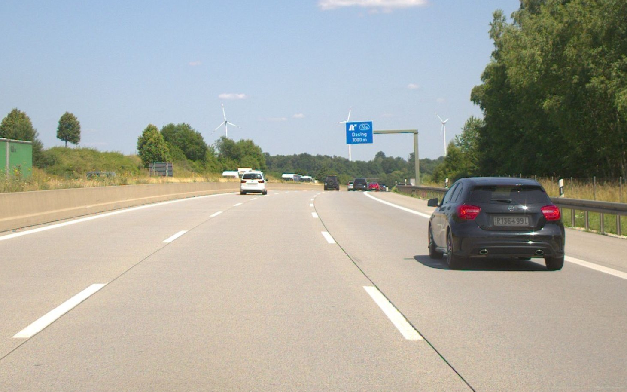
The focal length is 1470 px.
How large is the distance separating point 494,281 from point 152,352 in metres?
9.12

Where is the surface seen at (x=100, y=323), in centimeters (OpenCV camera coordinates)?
(-208, 123, 1434)

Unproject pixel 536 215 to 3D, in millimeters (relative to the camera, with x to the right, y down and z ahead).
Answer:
(3167, 271, 21040)

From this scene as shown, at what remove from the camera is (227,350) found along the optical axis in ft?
40.3

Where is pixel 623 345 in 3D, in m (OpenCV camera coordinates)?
(2.73, 1.31, 13.04)

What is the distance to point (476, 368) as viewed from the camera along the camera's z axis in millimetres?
11484

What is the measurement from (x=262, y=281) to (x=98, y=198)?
30.6m

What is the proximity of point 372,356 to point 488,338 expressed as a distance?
1.75 meters

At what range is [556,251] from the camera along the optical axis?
21004 mm

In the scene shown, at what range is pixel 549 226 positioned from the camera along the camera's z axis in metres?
21.1

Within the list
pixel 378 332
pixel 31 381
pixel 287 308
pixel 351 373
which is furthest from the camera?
pixel 287 308

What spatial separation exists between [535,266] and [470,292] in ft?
17.8

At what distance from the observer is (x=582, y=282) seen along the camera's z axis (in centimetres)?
2027

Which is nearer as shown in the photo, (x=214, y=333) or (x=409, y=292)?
(x=214, y=333)

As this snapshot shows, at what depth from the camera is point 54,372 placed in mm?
10892

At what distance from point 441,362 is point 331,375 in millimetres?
1192

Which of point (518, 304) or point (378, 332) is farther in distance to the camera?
point (518, 304)

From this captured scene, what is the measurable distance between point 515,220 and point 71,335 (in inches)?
364

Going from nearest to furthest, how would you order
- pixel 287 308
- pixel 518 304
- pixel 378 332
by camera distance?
1. pixel 378 332
2. pixel 287 308
3. pixel 518 304

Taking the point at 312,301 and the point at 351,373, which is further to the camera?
the point at 312,301

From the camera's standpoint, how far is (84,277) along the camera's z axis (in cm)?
2003

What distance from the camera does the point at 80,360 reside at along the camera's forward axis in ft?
38.1

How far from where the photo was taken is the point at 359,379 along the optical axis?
1079 cm
